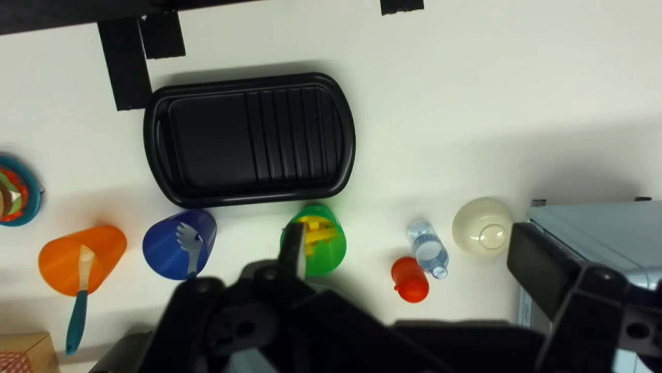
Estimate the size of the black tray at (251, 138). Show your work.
Physical size: about 25.6 cm
Edge pixels: (145, 151), (354, 132)
Size in the image = sqrt((354 - 145)^2 + (151 - 132)^2) = 210 px
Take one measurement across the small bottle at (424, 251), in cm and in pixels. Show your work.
Physical size: about 3.4 cm
Edge pixels: (415, 257), (440, 242)
Size in the image = sqrt((440 - 415)^2 + (257 - 242)^2) = 29 px
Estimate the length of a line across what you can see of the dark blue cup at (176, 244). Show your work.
Physical size: about 8.1 cm
Edge pixels: (143, 244), (213, 244)
Size in the image = 213 - 143 = 70 px
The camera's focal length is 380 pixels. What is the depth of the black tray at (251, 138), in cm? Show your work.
Depth = focal length * physical size / size in the image = 380 * 25.6 / 210 = 46.3 cm
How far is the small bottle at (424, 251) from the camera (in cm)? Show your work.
Depth = focal length * physical size / size in the image = 380 * 3.4 / 29 = 44.6 cm
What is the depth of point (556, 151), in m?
0.485
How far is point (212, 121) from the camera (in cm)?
48.2
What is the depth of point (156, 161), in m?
0.468
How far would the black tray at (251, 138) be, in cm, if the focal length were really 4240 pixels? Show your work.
Depth = focal length * physical size / size in the image = 4240 * 25.6 / 210 = 516.9 cm
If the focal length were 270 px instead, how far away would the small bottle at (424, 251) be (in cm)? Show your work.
Depth = focal length * physical size / size in the image = 270 * 3.4 / 29 = 31.7 cm
